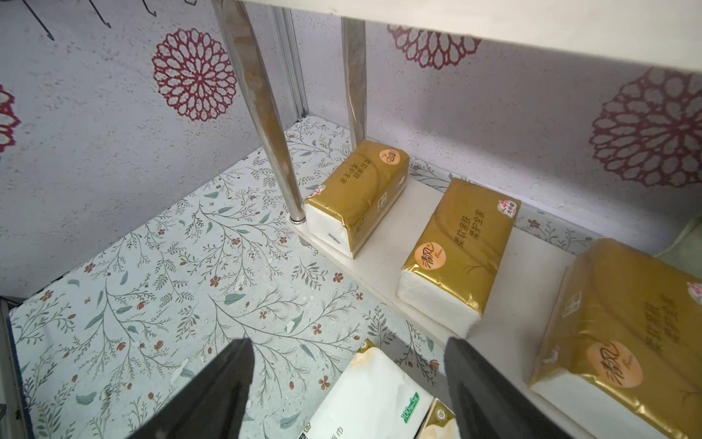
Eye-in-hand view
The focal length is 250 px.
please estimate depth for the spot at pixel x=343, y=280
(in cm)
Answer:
That's 40.3 centimeters.
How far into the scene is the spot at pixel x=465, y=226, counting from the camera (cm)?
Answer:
27.5 centimeters, roughly.
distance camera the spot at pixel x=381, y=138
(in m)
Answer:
About 0.633 meters from the camera.
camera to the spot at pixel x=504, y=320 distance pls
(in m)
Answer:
Approximately 0.283 meters.
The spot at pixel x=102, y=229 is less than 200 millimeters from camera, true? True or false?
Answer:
false
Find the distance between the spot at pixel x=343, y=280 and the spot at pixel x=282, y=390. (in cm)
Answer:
Roughly 16.1 centimeters in a straight line.
